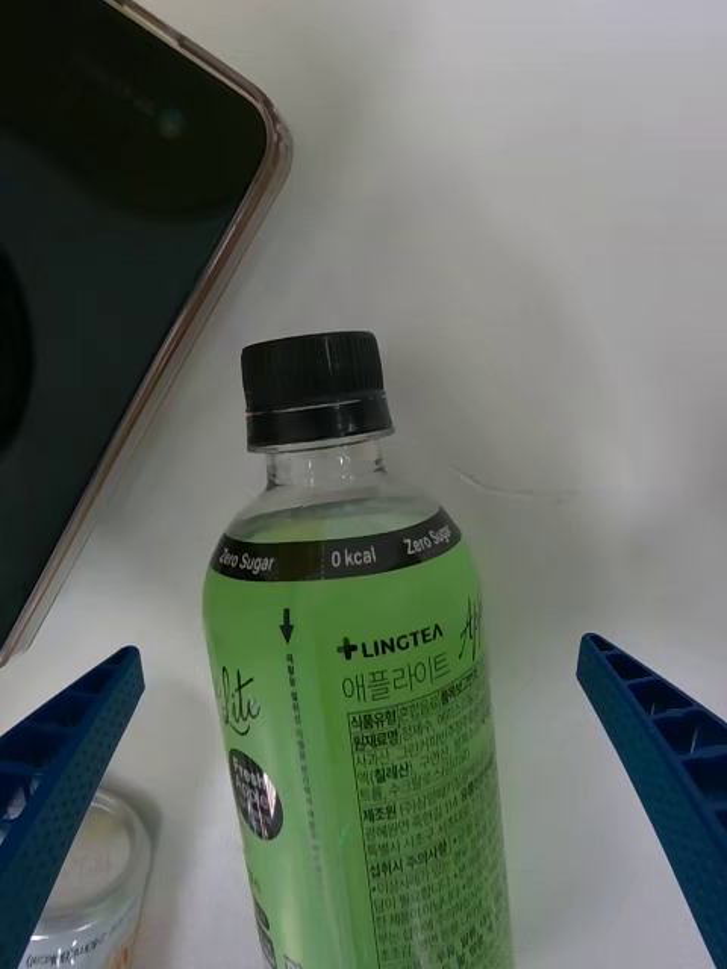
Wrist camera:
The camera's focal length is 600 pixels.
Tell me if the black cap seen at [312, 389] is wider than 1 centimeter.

Yes.

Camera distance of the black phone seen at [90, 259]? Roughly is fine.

13 centimeters.

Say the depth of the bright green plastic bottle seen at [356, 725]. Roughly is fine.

11 centimeters.

